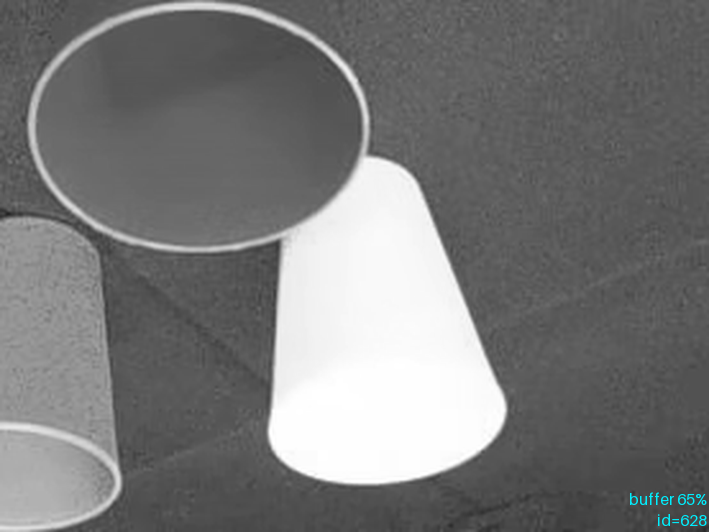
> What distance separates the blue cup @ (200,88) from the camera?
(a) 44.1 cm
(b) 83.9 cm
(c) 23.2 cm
(c)
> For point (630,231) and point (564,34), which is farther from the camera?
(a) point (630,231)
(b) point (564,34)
(a)
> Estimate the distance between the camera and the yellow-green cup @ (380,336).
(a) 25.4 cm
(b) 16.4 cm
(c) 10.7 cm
(a)
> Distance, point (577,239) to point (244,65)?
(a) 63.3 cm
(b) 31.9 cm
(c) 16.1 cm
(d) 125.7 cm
(c)
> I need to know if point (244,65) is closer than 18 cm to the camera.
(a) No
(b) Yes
(a)
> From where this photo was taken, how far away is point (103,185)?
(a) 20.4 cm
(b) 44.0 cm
(a)
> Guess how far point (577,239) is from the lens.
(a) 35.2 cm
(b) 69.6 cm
(a)
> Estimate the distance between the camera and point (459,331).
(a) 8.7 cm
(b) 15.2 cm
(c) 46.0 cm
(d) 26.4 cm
(d)
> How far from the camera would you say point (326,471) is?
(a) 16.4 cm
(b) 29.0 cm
(b)
